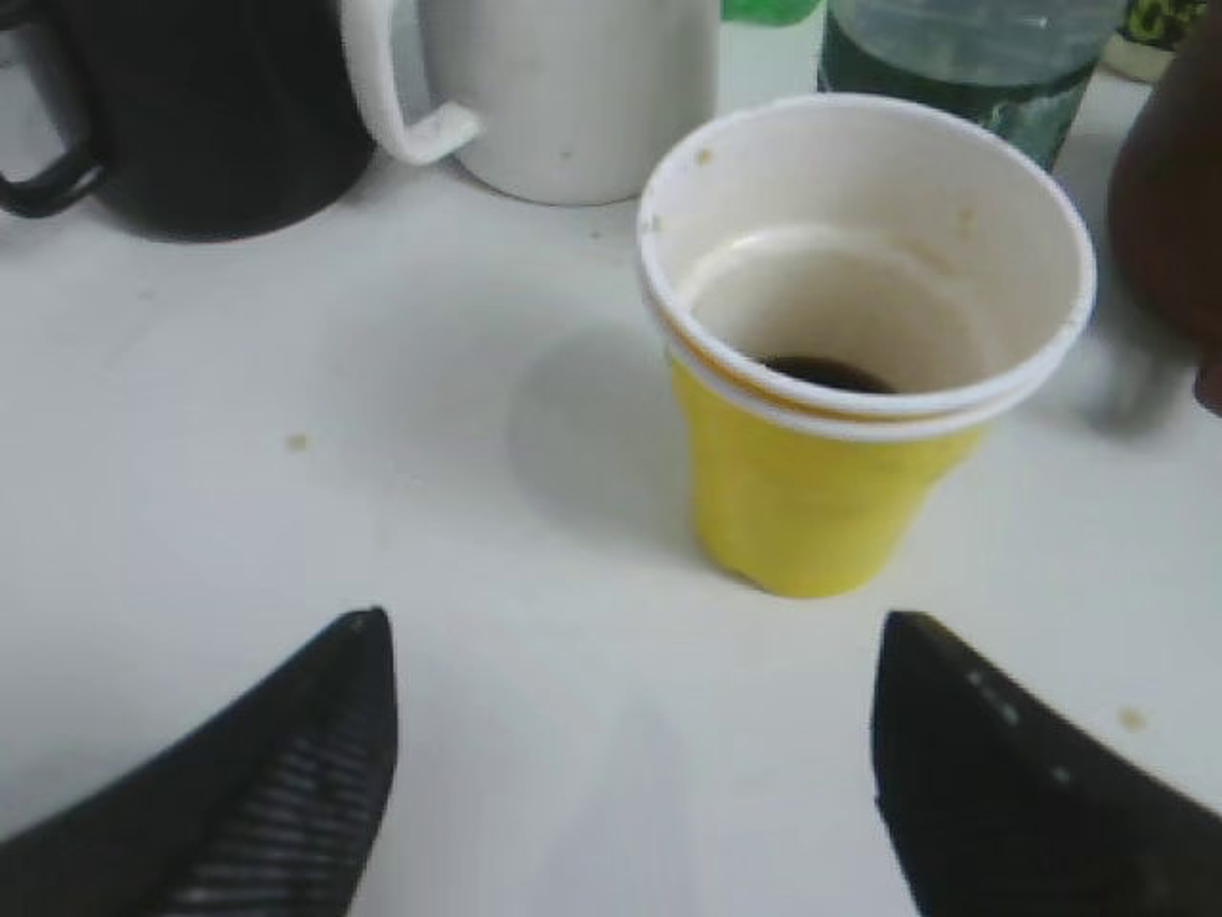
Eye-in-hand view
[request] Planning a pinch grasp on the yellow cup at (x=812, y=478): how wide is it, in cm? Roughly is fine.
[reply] 7 centimetres
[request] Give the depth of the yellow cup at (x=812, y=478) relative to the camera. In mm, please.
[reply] 160 millimetres
